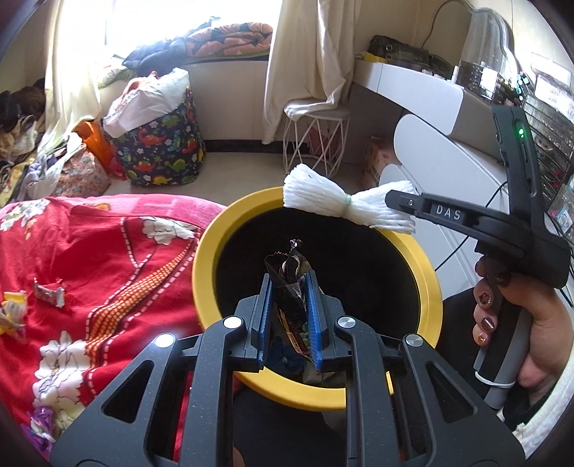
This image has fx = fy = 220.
Operator: Work out how far the point at column 112, row 222 is from the camera's viewpoint. In inches, please. Answer in a sentence.
Robot: Measured from the camera, the point at column 112, row 222 is 8.9 in away.
Operator: From the viewpoint of this shot, is the point at column 316, row 148 under 20 in away? Write 1 for yes and 0 for no.
Robot: 0
Operator: From the camera, how far is the point at column 162, row 143, in inches? Answer in a sentence.
Robot: From the viewpoint of this photo, the point at column 162, row 143 is 35.4 in away.
Operator: please estimate depth for the point at column 173, row 239
In inches, please. Answer in a sentence.
Robot: In this image, the depth of the point at column 173, row 239 is roughly 9.7 in.
Operator: Along the viewing direction, how far away is the point at column 190, row 189, in inches? Answer in a sentence.
Robot: From where the picture was taken, the point at column 190, row 189 is about 44.5 in away.
Operator: Estimate the camera's range to the point at column 167, row 183. In inches, please. Answer in a sentence.
Robot: The depth of the point at column 167, row 183 is 42.7 in.
Operator: Please determine how far apart the point at column 316, row 148 and the point at column 162, row 143 are. In inches, please. Answer in a sentence.
Robot: The estimated distance from the point at column 162, row 143 to the point at column 316, row 148 is 34.3 in.
Operator: From where this photo was taken, how far away is the point at column 223, row 149, in inches? Answer in a sentence.
Robot: The point at column 223, row 149 sits 54.8 in from the camera.
